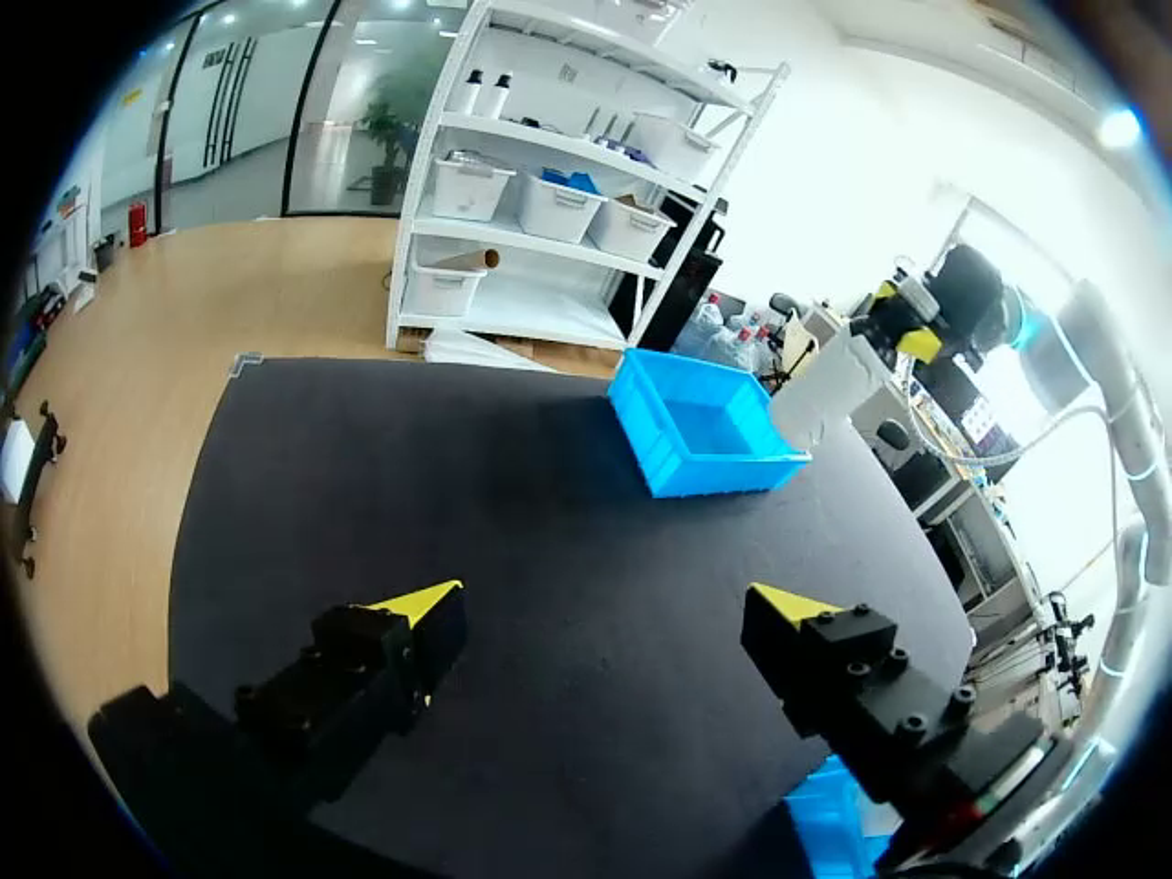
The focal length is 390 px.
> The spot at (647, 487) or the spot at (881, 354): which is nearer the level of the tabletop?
the spot at (647, 487)
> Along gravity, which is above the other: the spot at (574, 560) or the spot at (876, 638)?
the spot at (876, 638)
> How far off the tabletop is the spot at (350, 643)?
19.4 cm
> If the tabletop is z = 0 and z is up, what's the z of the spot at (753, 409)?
4.3 cm
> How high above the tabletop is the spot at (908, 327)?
28.4 cm
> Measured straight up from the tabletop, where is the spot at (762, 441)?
2.7 cm
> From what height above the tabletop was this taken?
27.7 cm
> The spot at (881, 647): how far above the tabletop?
23.4 cm
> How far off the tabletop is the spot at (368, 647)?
19.7 cm
